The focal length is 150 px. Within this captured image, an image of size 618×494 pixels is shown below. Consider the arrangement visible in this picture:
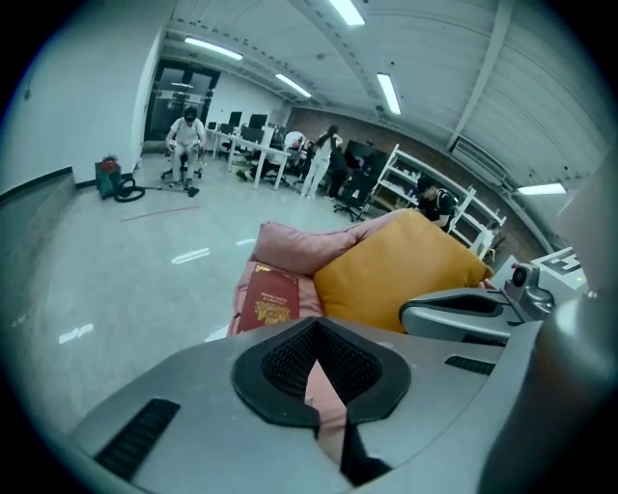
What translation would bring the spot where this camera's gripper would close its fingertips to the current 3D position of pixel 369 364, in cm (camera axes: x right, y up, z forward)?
(1.8, -0.1, -5.6)

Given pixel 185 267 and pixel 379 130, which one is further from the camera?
pixel 379 130

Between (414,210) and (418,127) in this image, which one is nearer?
(414,210)

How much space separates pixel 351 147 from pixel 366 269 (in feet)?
13.571

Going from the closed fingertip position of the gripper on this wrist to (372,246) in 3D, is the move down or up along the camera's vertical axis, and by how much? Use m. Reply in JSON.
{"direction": "up", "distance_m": 0.054}

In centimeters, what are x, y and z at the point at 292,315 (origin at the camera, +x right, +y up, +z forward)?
(-5.9, -20.3, 40.2)

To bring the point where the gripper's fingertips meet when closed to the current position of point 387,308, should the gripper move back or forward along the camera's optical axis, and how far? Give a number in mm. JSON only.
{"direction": "forward", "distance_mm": 231}

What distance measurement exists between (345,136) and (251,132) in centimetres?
292.7

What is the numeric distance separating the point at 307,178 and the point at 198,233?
2426mm

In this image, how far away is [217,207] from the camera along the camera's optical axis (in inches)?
60.81

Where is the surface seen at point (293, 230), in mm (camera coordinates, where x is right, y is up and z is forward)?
(-74, 65, 560)

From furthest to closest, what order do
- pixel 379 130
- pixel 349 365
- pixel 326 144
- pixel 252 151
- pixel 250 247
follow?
pixel 379 130, pixel 252 151, pixel 326 144, pixel 250 247, pixel 349 365

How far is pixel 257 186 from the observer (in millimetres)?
2356

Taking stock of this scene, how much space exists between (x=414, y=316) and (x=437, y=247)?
376 mm

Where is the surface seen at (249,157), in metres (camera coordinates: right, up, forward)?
(-1.359, 1.942, 2.753)

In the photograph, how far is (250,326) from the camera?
326 millimetres

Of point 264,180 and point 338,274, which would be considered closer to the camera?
point 338,274

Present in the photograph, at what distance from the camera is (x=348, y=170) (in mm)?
3099

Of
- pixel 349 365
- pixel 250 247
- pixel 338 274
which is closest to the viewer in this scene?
pixel 349 365

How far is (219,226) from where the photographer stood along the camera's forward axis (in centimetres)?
131.3

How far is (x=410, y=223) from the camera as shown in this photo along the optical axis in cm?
45.6

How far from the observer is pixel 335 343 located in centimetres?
7.9

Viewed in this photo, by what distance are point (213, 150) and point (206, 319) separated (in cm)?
436.9

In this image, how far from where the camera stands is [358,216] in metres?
3.164

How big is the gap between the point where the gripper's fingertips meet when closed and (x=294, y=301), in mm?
365

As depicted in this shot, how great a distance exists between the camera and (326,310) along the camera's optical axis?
1.567 ft

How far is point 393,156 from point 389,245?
144.34 inches
